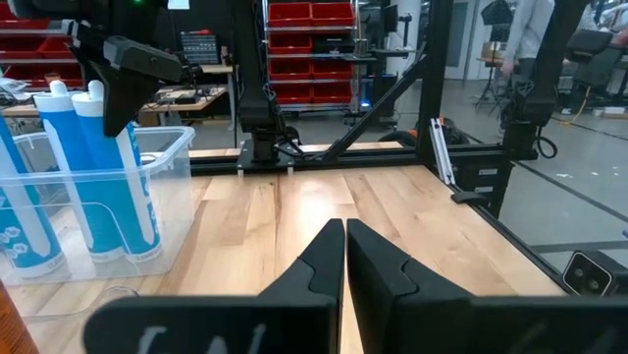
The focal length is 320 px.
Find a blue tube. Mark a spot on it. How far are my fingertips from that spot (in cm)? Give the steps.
Where the fingertips would meet: at (346, 235), depth ~ 11.0 cm
Blue tube: at (114, 151), depth ~ 35.4 cm
Forward = object depth - fingertip depth = 35.4 - 11.0 = 24.4 cm
Right of the fingertips ~ -23.8 cm
Down from the fingertips ~ -5.1 cm
Distance = sqrt(forward**2 + right**2 + down**2) = sqrt(24.4**2 + (-23.8)**2 + (-5.1)**2) = 34.5 cm
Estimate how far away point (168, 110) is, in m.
1.814
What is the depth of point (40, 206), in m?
0.340
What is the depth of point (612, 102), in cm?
429.8
